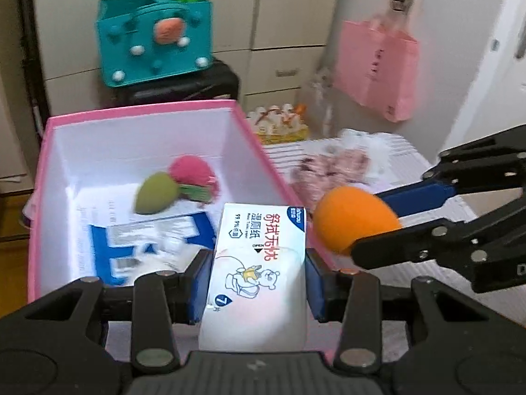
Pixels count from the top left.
> Quick one: the green sponge located at (158, 192) narrower than 5 cm?
a: No
b: Yes
b
> Picture the camera frozen in place: which way must the green sponge located at (158, 192) move to reach the horizontal centre of the image?
a: right
b: left
a
> Judging by depth from the camera, is the pink sponge located at (187, 169) closer or farther than the black case located at (218, 81)?
a: closer
b: farther
a
> Is the black case located at (218, 81) farther from the camera or closer to it than the green sponge located at (158, 192)?
a: closer
b: farther
b
> Toward the black case located at (218, 81), does the pink sponge located at (187, 169) need to move up or down in the image?
a: down
b: up
b
